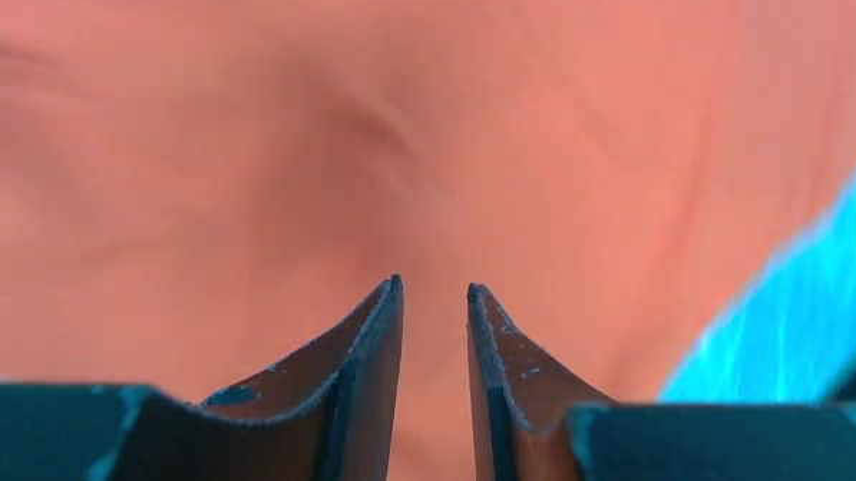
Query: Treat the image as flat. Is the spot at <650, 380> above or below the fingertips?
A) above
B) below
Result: B
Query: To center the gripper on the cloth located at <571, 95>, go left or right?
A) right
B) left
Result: A
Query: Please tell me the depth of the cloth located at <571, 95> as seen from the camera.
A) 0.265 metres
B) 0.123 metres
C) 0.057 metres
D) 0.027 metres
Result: A
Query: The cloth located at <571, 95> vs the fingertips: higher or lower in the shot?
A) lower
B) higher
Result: B
